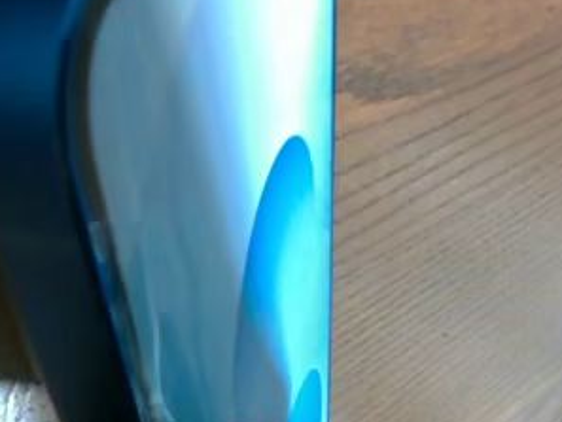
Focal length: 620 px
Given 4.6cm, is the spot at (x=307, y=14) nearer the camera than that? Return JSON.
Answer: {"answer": false}
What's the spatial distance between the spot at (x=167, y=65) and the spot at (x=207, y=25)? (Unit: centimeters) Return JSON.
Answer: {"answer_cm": 0.8}
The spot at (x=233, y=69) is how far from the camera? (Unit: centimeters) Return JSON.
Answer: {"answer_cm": 7.9}
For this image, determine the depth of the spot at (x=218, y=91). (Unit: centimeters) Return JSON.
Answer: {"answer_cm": 7.7}
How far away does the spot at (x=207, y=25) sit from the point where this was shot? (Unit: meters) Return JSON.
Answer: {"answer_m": 0.073}
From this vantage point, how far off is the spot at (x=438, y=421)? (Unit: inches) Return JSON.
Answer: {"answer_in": 8.4}
